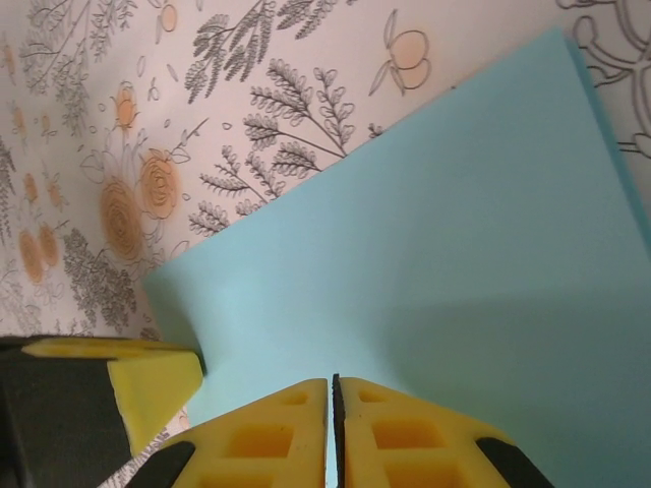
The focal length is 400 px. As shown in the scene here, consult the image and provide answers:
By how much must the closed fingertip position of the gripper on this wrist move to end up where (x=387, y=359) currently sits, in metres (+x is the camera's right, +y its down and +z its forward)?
(0.016, -0.002, 0.021)

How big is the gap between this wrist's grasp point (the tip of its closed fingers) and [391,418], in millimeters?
25

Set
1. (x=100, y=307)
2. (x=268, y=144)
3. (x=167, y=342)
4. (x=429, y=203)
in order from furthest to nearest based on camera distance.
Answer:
(x=100, y=307)
(x=167, y=342)
(x=268, y=144)
(x=429, y=203)

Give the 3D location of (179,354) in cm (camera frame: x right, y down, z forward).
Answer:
(-6.1, 4.6, 16.3)

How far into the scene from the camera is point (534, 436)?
0.094 m

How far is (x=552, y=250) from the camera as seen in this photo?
0.276 feet

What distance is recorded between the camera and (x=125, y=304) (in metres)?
0.209

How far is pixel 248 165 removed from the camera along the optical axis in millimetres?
134

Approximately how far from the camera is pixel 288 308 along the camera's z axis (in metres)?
0.135

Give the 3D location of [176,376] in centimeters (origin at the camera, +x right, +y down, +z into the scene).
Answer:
(-6.1, 5.4, 15.9)

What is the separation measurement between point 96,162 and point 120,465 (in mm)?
140

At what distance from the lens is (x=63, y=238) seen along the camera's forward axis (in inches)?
9.52

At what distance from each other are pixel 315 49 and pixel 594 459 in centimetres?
12.1

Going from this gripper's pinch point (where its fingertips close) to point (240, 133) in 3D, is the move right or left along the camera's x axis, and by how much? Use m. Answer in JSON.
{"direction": "left", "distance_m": 0.031}

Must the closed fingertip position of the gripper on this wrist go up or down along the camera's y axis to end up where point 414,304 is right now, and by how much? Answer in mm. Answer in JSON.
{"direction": "up", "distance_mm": 19}

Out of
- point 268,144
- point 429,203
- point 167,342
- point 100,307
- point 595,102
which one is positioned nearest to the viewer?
point 595,102

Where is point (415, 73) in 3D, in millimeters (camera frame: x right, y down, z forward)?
(21, -41, 94)

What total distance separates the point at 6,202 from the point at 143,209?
19.6 cm

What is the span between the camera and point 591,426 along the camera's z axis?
0.086 metres

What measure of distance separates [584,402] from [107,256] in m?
0.216

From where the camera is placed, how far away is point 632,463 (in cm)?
8.3

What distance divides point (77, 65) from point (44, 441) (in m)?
0.166

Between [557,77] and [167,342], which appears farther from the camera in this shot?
[167,342]

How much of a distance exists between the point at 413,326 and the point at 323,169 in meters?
0.051

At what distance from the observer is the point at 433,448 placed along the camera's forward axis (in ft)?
0.200

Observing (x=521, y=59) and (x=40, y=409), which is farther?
(x=40, y=409)

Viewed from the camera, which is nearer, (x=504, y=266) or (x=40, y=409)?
(x=504, y=266)
